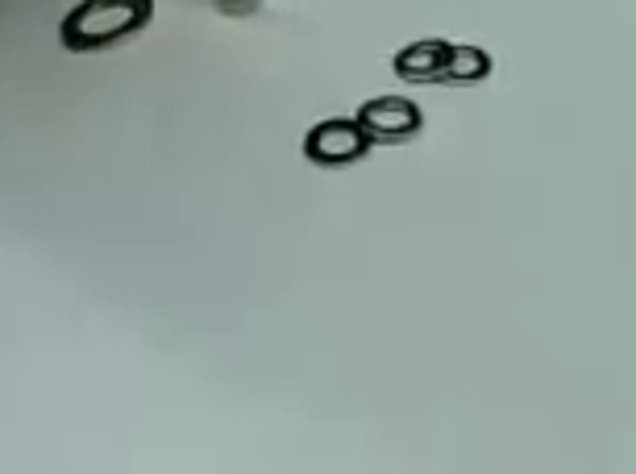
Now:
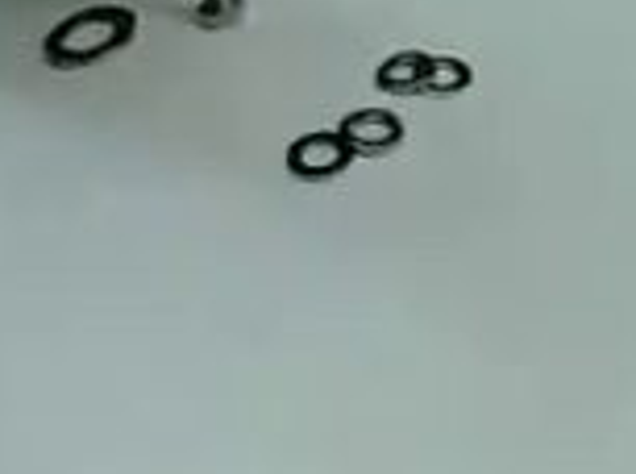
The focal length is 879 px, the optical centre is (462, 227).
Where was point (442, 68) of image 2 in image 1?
[462, 56]
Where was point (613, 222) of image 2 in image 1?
[627, 216]
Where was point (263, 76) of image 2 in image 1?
[281, 63]
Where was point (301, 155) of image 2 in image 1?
[318, 142]
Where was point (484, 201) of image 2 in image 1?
[498, 193]
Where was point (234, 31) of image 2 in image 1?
[253, 16]
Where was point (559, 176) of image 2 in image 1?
[573, 169]
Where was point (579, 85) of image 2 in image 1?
[595, 78]
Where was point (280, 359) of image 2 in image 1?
[292, 349]
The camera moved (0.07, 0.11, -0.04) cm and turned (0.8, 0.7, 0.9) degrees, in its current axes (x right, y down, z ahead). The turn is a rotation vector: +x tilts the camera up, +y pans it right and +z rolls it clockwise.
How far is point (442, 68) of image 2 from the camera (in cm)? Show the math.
In image 1: (462, 56)
Lens distortion: small
Corrected for the turn = (462, 56) rotated by (-0.8, -0.7, -0.9) degrees = (449, 69)
Parallax in x = 449 - 442 = 7 px, too small to triangulate
Estimated depth ≈ 26.9 cm
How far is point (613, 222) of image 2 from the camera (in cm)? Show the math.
In image 1: (627, 216)
Lens distortion: small
Corrected for the turn = (627, 216) rotated by (-0.8, -0.7, -0.9) degrees = (616, 226)
Parallax in y = 226 - 222 = 4 px, too small to triangulate
Estimated depth ≈ 22.2 cm
